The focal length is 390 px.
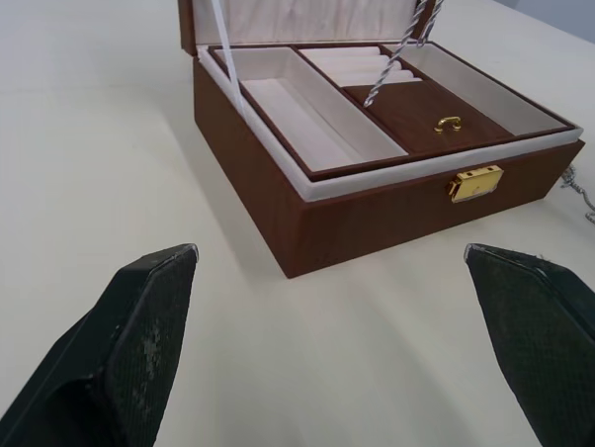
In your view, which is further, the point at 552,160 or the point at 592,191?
the point at 592,191

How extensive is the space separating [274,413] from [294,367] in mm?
22

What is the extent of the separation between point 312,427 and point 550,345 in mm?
113

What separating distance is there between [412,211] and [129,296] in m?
0.18

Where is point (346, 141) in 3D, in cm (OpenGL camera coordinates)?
(3.1, 5.2, -24.7)

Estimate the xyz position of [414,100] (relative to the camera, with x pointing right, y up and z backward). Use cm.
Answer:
(7.7, 8.1, -25.4)

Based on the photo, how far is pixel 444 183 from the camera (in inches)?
8.43

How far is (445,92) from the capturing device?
27.1cm

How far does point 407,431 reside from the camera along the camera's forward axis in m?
0.16

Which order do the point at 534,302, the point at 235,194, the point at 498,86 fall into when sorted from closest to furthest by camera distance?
the point at 534,302, the point at 235,194, the point at 498,86

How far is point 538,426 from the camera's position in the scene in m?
0.07

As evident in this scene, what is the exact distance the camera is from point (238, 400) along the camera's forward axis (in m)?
0.16

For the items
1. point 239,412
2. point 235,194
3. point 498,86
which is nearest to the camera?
point 239,412

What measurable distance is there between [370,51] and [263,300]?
0.770 feet

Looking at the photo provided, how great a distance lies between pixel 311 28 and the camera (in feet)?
1.05

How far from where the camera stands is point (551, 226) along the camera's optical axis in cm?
27.7

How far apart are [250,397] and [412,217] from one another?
0.13m

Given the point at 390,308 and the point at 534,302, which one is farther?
the point at 390,308

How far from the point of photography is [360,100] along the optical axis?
0.799ft

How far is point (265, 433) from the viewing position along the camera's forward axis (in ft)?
0.50

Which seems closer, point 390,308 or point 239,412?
point 239,412

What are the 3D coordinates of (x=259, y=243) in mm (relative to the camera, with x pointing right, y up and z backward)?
(-22, -12, -226)

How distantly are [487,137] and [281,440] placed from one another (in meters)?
0.20
